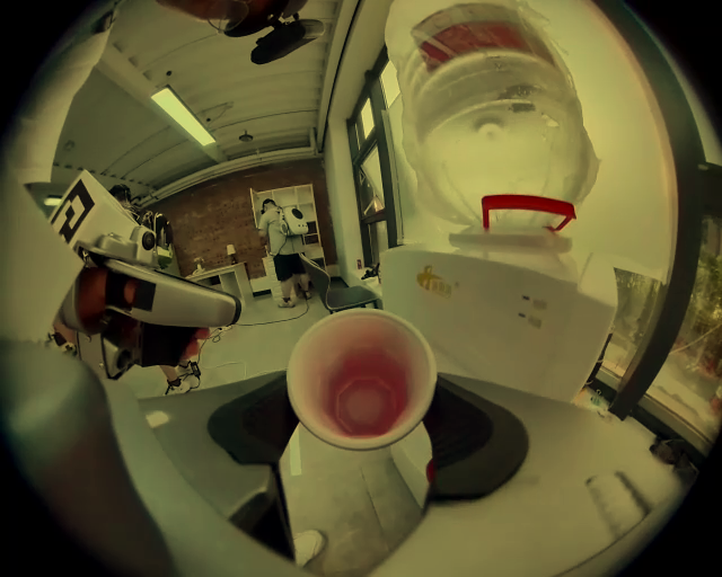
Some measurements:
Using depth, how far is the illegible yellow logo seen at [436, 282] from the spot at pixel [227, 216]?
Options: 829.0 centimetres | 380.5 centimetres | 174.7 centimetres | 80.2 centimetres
380.5 centimetres
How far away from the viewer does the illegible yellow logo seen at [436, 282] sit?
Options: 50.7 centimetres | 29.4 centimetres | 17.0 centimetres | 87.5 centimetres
17.0 centimetres
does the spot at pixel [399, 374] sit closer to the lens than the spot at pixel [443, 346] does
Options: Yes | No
Yes
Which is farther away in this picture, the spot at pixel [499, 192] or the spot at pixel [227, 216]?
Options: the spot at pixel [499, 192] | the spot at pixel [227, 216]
the spot at pixel [227, 216]
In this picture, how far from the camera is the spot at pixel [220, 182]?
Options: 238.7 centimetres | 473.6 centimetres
238.7 centimetres
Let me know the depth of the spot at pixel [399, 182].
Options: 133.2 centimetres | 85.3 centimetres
133.2 centimetres
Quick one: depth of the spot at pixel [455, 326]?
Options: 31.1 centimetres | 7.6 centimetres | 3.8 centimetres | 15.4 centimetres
15.4 centimetres
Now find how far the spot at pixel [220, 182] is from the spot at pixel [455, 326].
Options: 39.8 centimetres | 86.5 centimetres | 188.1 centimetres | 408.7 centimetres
408.7 centimetres
